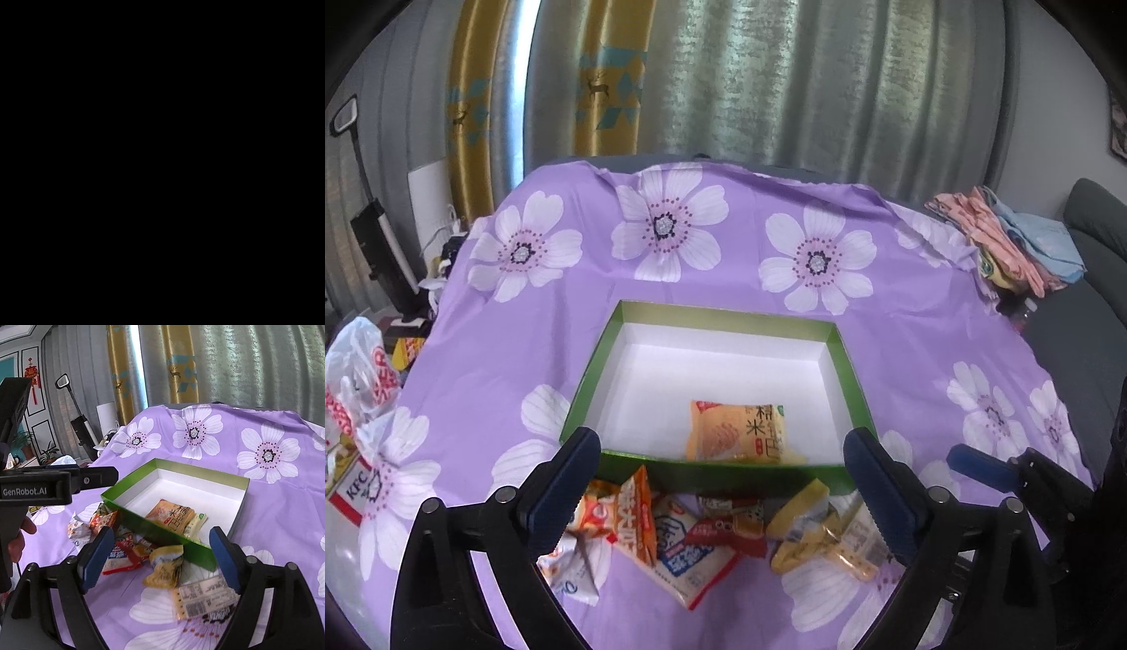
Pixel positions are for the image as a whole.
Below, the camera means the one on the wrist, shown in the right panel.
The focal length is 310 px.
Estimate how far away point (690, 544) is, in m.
0.214
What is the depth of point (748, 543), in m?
0.195
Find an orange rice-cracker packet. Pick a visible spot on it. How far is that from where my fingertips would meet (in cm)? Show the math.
Where the fingertips would meet: at (721, 422), depth ≈ 13.1 cm
Orange rice-cracker packet: at (738, 431), depth ≈ 26.2 cm
Forward = object depth - fingertip depth = 26.2 - 13.1 = 13.1 cm
Right of the fingertips ≈ 1.3 cm
Down from the fingertips ≈ 4.4 cm
Total distance = sqrt(forward^2 + right^2 + down^2) = sqrt(13.1^2 + 1.3^2 + 4.4^2) = 13.9 cm
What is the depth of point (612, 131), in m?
0.735
